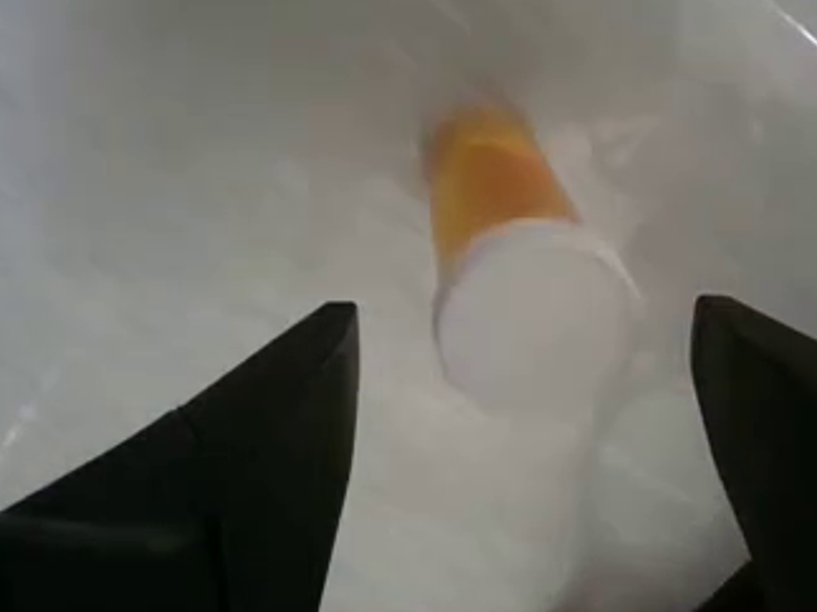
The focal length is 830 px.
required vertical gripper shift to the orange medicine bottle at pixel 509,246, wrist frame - 2.0 cm up
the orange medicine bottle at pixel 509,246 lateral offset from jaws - 0.6 cm left
